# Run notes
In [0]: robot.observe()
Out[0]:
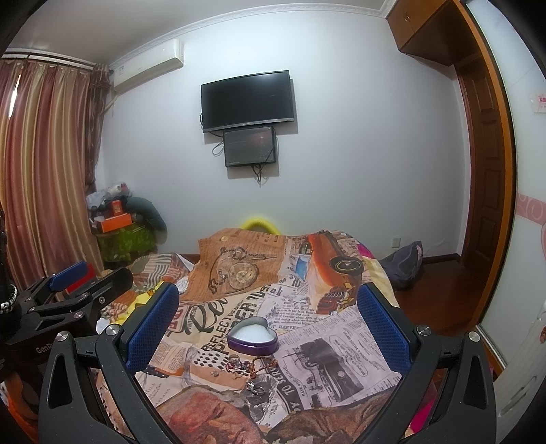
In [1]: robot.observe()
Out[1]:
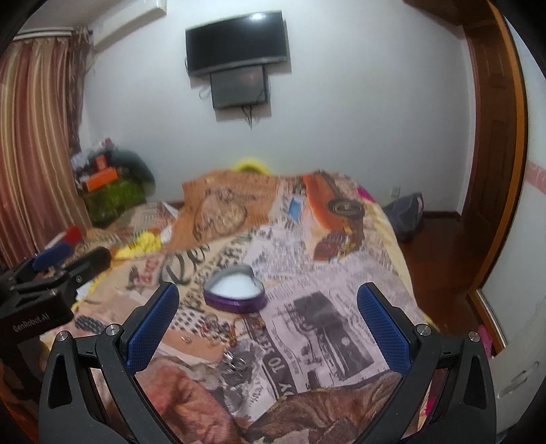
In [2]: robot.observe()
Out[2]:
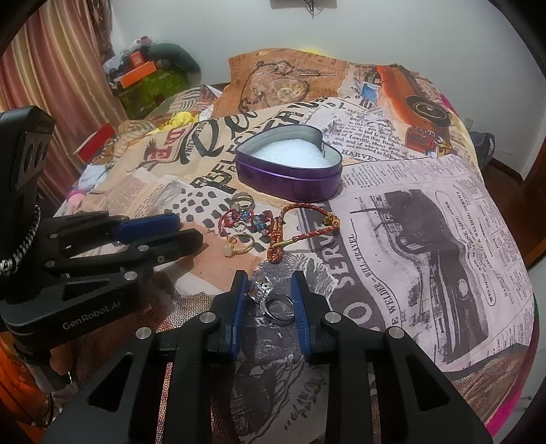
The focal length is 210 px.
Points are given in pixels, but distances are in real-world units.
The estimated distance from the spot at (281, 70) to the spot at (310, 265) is 2.0 ft.
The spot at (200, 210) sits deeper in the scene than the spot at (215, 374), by 0.3 ft.
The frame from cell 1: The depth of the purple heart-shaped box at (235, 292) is 1.1 ft.
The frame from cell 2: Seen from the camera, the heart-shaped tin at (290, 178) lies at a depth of 0.6 ft.
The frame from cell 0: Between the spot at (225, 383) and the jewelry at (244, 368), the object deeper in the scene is the jewelry at (244, 368).
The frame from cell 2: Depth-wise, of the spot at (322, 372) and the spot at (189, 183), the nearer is the spot at (322, 372).
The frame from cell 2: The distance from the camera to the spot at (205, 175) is 0.8 ft.
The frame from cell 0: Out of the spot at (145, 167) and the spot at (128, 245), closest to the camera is the spot at (128, 245).
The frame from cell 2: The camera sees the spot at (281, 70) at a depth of 1.7 ft.
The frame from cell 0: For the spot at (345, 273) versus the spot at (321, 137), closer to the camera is the spot at (345, 273).
